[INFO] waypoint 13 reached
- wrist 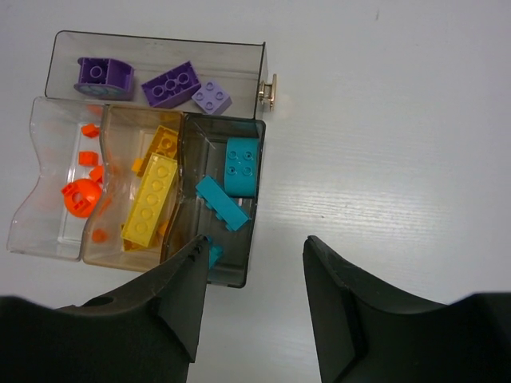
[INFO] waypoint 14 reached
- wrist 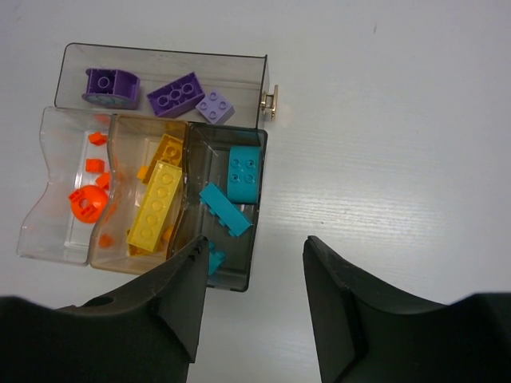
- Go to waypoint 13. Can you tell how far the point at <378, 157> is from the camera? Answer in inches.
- 13.9 inches.
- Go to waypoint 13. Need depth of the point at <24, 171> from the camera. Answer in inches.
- 15.0 inches.
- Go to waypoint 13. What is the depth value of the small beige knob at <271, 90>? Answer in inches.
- 12.8 inches.
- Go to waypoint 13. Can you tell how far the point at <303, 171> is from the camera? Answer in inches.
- 14.1 inches.
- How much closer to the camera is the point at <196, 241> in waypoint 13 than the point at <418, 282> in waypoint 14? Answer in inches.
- 8.4 inches.
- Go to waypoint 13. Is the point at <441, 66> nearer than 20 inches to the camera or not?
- Yes.
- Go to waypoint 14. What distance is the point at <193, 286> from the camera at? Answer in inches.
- 4.3 inches.
